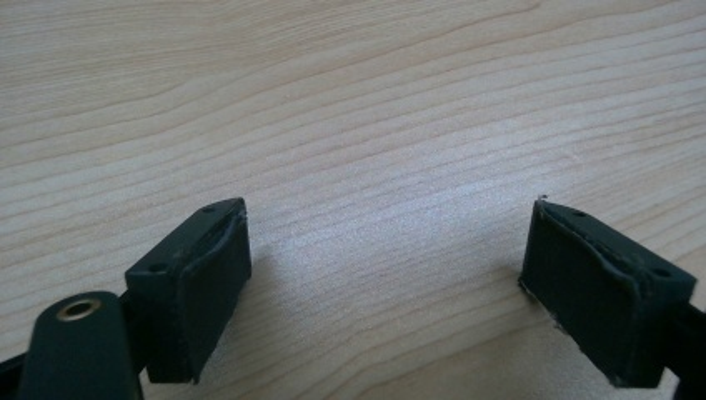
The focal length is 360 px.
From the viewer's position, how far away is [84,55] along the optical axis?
0.477ft

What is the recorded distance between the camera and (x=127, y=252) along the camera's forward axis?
10.7 centimetres

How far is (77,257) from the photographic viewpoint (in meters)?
0.11

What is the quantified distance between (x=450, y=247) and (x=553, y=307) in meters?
0.04

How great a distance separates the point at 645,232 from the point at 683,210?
1.7 centimetres

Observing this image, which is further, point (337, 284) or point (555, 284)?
point (337, 284)

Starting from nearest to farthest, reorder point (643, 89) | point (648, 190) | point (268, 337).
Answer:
1. point (268, 337)
2. point (648, 190)
3. point (643, 89)

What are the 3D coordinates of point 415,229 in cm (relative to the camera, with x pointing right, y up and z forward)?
(2.0, -0.9, 11.3)

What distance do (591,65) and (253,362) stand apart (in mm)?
166

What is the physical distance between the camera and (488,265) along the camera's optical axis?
0.11 meters

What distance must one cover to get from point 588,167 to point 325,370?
10.9cm

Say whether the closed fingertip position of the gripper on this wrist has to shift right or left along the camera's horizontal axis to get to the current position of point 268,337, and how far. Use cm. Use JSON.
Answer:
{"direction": "left", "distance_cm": 3.3}

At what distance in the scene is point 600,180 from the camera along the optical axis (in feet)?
0.40

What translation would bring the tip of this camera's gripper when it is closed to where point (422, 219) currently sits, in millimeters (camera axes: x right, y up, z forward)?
(12, 0, 2)

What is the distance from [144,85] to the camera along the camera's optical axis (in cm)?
13.8

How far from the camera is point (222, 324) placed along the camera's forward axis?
0.256 feet

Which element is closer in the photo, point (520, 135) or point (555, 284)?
point (555, 284)

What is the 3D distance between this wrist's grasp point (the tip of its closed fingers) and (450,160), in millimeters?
33

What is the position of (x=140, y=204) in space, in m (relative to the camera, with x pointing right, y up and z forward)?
(-0.067, -0.002, 0.115)

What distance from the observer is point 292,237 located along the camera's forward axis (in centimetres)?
11.1

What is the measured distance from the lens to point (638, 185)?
12.0 centimetres

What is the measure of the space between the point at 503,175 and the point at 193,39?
135 millimetres

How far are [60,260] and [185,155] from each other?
0.156 feet

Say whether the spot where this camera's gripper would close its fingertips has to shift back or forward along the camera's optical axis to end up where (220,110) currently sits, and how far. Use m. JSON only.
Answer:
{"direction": "forward", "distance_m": 0.020}

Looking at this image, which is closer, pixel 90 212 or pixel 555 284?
pixel 555 284

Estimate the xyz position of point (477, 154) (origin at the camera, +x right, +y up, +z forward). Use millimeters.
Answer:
(44, 16, 126)

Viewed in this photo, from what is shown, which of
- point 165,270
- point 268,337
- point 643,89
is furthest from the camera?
point 643,89
